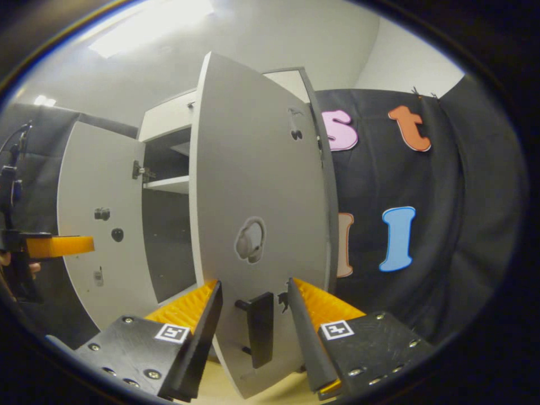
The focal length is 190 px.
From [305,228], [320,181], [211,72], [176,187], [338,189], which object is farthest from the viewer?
[338,189]

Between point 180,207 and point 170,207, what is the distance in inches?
2.39

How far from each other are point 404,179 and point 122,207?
918 millimetres

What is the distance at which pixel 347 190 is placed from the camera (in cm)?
62.7

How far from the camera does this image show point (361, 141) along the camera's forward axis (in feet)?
2.03

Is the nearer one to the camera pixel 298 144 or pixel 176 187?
pixel 298 144

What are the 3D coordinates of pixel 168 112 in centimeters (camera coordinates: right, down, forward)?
(-28.9, -30.4, 40.5)

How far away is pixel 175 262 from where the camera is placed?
547 millimetres

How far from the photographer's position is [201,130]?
140 mm

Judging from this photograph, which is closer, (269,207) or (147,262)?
(269,207)

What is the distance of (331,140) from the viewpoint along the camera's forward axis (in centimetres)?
66.1

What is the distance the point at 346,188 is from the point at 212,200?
59.0 centimetres

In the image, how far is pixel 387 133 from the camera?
57.6 cm

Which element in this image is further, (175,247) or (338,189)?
(338,189)

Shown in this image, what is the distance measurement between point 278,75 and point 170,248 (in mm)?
690

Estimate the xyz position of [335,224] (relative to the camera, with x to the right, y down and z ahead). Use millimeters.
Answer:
(119, 45, 309)

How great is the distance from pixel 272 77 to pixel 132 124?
33.81 inches

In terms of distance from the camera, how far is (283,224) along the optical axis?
0.22 m

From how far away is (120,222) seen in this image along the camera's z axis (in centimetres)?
34.0

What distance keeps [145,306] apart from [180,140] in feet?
1.89

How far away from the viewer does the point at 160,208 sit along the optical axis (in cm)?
50.5

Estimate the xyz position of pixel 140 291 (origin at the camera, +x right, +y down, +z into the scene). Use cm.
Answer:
(-35.9, 28.5, 35.1)

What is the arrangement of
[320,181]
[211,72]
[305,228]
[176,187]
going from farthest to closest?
[176,187] → [320,181] → [305,228] → [211,72]
